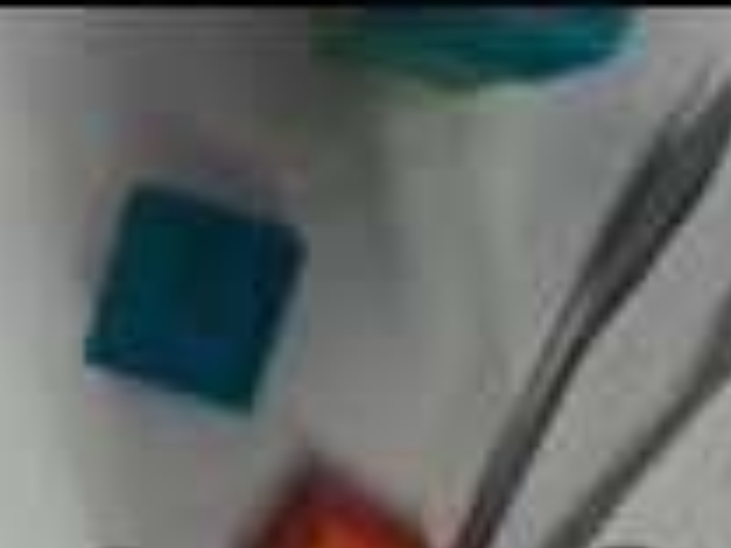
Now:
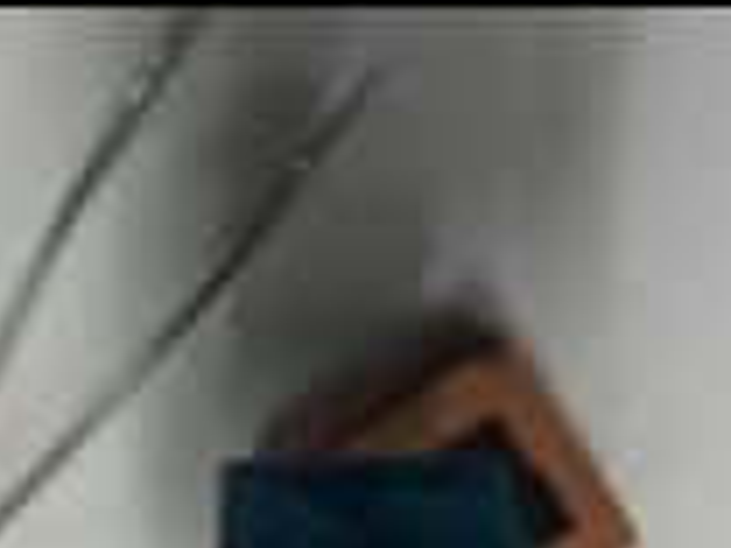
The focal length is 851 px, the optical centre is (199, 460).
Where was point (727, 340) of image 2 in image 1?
out of view
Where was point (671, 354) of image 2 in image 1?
out of view
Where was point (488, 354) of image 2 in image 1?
out of view
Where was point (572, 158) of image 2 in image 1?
out of view
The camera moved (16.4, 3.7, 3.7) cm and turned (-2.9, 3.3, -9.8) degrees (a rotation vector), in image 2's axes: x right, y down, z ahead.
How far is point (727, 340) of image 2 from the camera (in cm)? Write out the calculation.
In image 1: out of view, so can't triangulate
Depth ≈ 27.9 cm
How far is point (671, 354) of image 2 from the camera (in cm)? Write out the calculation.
In image 1: out of view, so can't triangulate
Depth ≈ 28.1 cm
